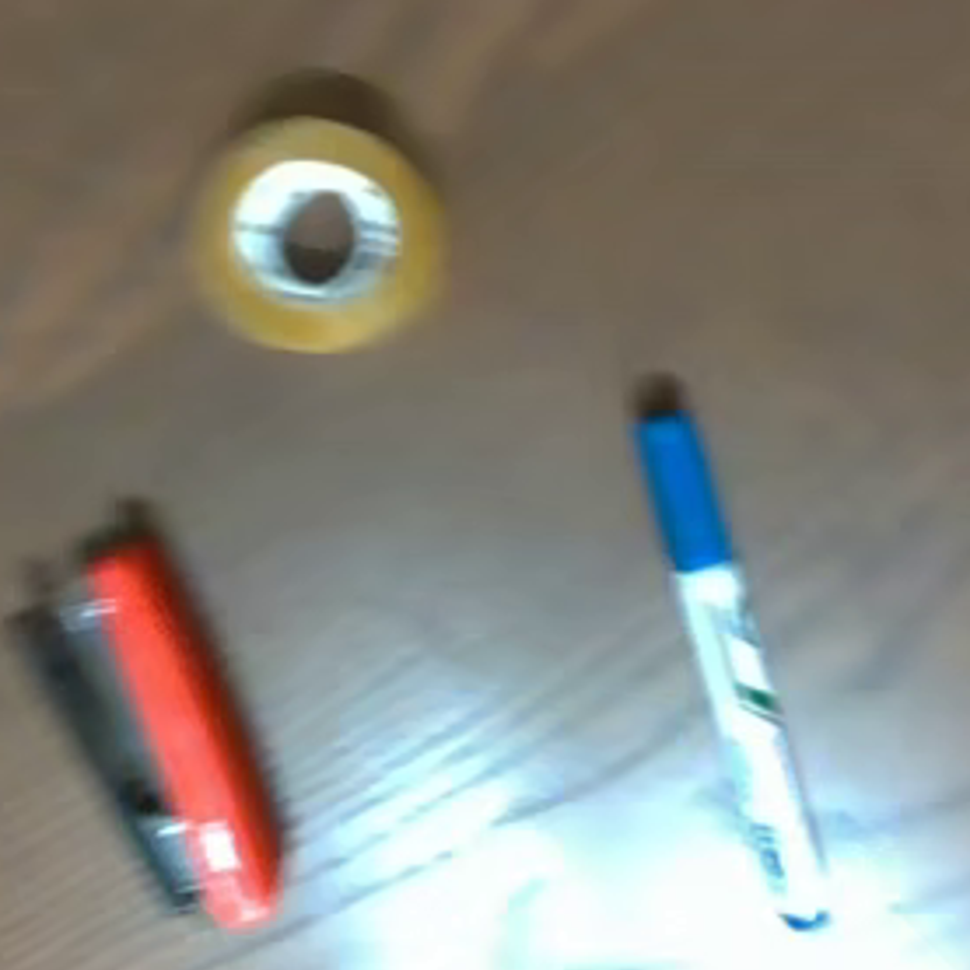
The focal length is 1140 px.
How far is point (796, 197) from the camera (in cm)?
27.5
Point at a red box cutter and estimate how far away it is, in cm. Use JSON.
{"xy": [106, 621], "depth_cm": 29.0}
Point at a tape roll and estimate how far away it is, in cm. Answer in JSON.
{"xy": [306, 159], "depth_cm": 26.7}
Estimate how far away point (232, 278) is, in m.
0.273
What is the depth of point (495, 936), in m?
0.314
